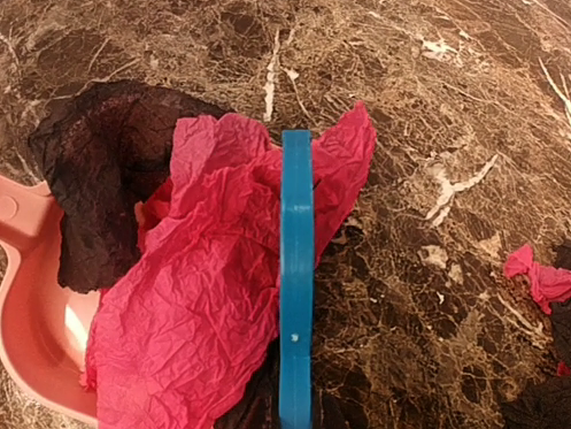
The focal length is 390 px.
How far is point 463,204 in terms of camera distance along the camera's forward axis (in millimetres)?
207

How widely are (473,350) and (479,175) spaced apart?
0.335 feet

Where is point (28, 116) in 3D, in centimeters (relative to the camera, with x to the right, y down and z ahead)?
(-18.9, -7.1, 24.1)

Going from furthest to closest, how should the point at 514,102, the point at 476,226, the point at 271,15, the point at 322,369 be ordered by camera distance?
the point at 271,15 > the point at 514,102 > the point at 476,226 > the point at 322,369

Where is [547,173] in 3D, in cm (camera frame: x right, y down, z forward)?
(16.9, -2.6, 21.5)

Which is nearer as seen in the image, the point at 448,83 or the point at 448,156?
the point at 448,156

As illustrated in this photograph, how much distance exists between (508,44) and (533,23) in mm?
57

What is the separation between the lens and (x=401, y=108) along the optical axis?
23.4cm

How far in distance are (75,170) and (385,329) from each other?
155mm

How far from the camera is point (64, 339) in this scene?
0.154m

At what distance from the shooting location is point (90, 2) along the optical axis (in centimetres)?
29.3

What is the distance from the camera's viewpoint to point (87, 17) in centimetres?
28.3

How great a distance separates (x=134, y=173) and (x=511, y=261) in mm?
185

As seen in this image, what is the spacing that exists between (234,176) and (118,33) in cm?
21.5

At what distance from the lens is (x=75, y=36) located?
27.4 centimetres

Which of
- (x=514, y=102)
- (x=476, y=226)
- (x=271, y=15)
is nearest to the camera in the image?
(x=476, y=226)

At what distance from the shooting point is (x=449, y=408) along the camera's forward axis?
0.164 metres

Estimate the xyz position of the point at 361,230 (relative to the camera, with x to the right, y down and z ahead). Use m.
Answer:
(0.039, 0.008, 0.202)

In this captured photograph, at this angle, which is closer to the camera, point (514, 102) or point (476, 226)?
point (476, 226)

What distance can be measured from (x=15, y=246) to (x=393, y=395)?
0.179 metres

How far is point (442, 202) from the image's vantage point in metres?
0.208

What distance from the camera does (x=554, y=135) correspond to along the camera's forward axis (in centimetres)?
22.7
